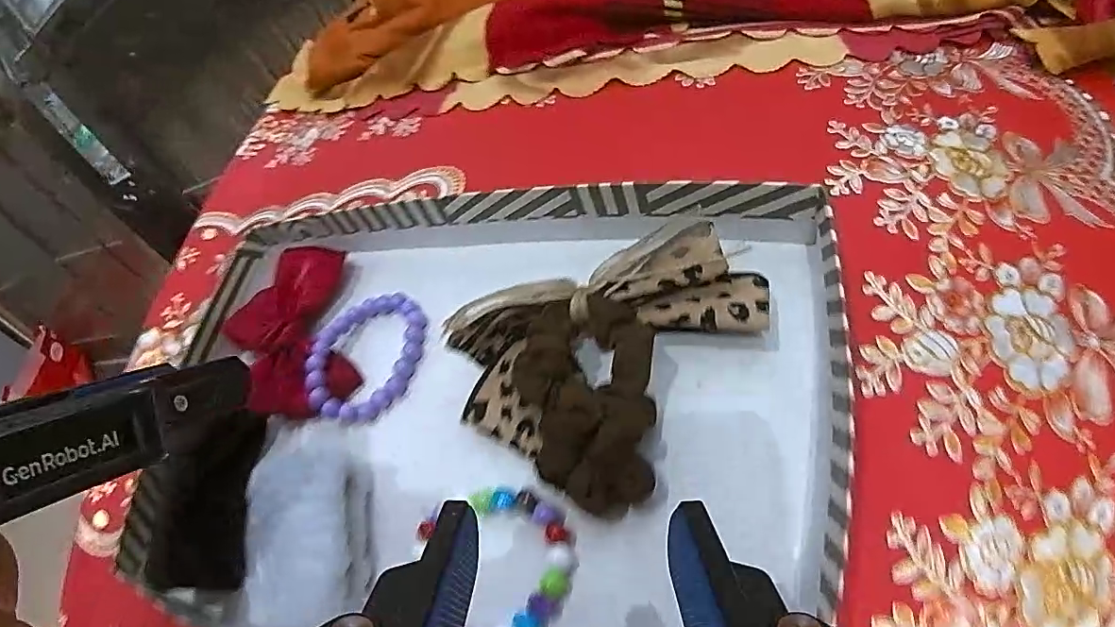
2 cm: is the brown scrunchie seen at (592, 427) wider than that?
Yep.
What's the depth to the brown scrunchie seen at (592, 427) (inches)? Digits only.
8.2
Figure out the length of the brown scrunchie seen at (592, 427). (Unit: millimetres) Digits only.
80
